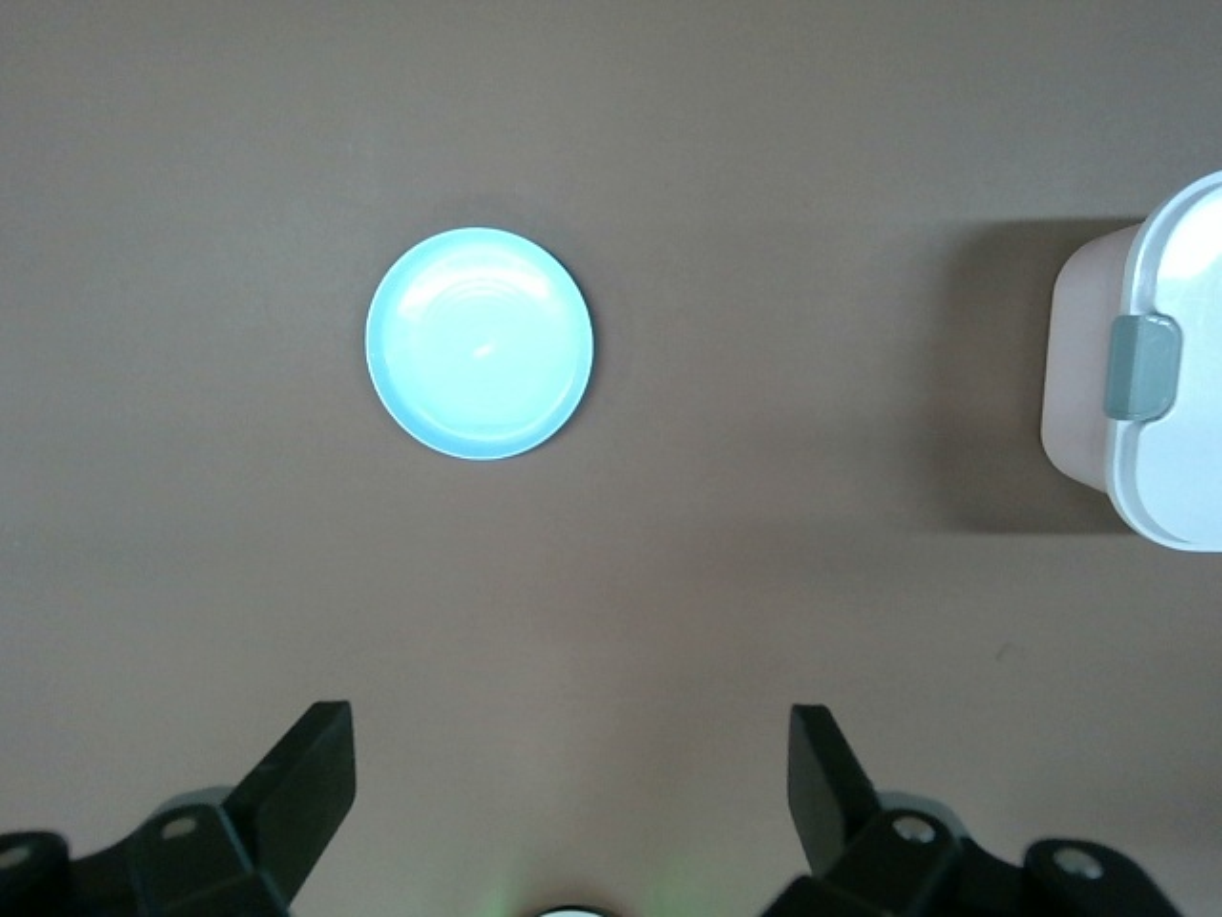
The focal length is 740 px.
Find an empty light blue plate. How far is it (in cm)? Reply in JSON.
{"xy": [480, 344], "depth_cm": 61.1}
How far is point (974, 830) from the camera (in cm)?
67.9
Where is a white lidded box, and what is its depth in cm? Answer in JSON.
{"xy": [1148, 384], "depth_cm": 45.3}
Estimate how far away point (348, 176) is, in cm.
59.5
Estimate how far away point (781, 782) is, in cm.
67.5
